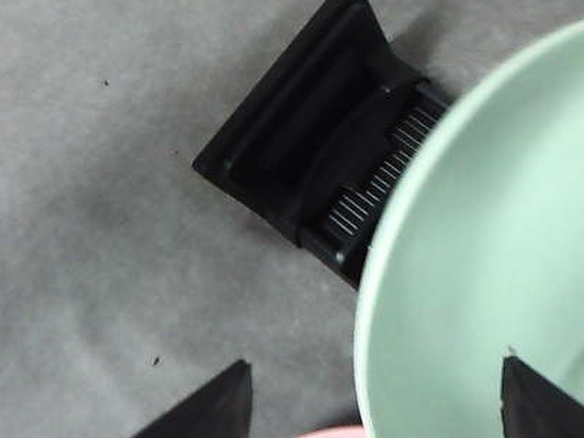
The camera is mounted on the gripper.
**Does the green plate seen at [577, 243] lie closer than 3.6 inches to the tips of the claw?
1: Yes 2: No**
2

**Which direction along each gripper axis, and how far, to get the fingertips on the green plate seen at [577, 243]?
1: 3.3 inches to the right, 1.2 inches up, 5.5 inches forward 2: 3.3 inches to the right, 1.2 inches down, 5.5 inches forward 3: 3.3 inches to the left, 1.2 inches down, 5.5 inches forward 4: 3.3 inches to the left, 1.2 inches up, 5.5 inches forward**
2

